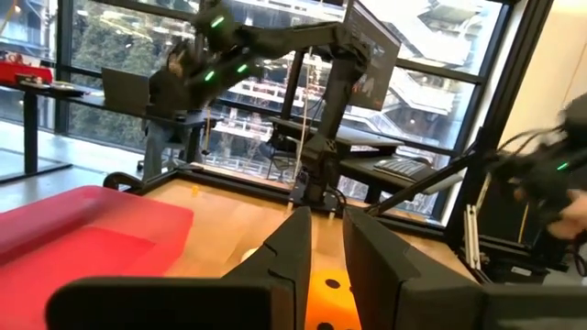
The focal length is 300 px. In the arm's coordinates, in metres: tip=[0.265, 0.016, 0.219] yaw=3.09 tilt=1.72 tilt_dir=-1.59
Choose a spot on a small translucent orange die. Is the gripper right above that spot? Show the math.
Small translucent orange die: at (331, 312)
Spot straight below the gripper: below the picture
Gap right in the picture: about 0.058 m
Gap up in the picture: about 0.172 m
Picture right, in the arm's axes = (cos(yaw), sin(yaw)) = (cos(3.09), sin(3.09)) = (-0.999, 0.052)
Picture up, in the arm's axes = (-sin(yaw), cos(yaw)) = (-0.052, -0.999)
Move = gap right * picture right + gap up * picture up = 0.058 * (-0.999, 0.052) + 0.172 * (-0.052, -0.999) = (-0.067, -0.169) m
Goal = tip + move = (0.265, 0.016) + (-0.067, -0.169) = (0.198, -0.153) m
Length of the move = sqrt((-0.067)^2 + (-0.169)^2) = 0.182 m
Lined up (within 0.02 m)? 0.182 >= 0.02, so no
